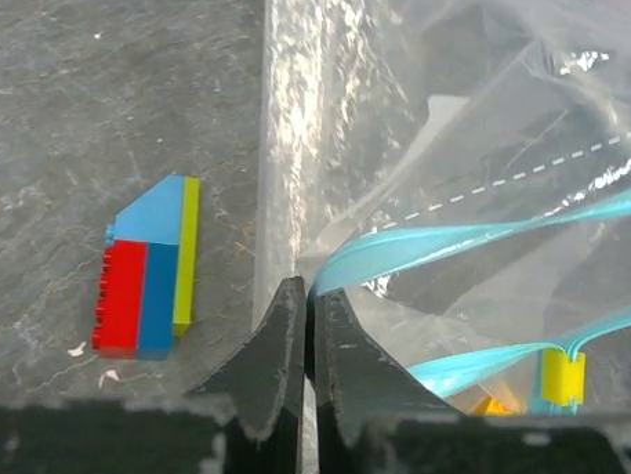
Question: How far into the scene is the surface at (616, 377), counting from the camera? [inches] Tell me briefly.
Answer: The z-distance from the camera to the surface at (616, 377) is 18.5 inches.

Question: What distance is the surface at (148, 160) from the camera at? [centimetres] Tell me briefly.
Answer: The depth of the surface at (148, 160) is 41.3 centimetres.

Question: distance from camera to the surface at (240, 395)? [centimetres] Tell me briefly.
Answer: Relative to the camera, the surface at (240, 395) sits at a depth of 8.0 centimetres.

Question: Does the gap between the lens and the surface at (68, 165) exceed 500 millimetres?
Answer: No

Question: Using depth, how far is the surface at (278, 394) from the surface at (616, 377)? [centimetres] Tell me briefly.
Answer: The 3D distance between the surface at (278, 394) and the surface at (616, 377) comes to 46.9 centimetres.

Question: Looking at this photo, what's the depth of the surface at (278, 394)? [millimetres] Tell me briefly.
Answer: In this image, the depth of the surface at (278, 394) is roughly 80 millimetres.

